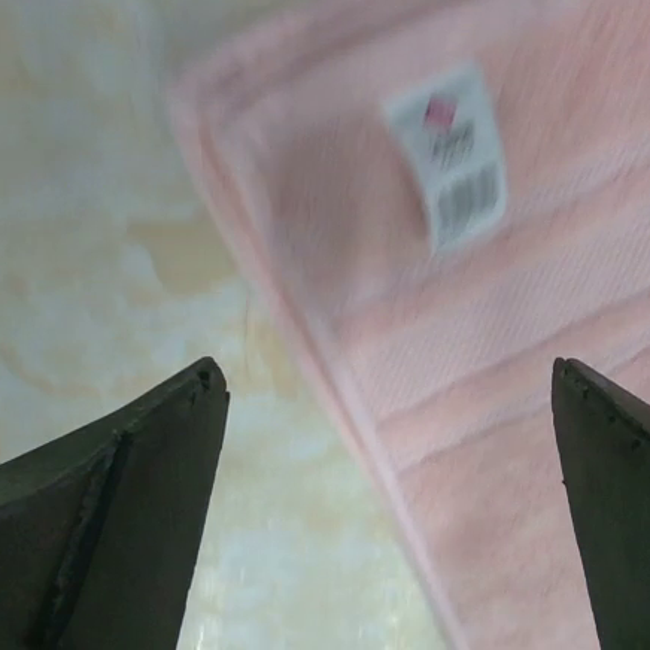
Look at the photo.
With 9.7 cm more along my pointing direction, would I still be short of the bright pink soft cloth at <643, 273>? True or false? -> false
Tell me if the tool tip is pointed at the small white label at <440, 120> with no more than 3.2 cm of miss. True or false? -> true
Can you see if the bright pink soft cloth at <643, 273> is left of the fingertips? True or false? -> false
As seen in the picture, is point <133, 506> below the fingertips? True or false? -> true
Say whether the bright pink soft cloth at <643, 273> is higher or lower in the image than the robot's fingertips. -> higher
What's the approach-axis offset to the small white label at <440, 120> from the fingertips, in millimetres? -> 93 mm
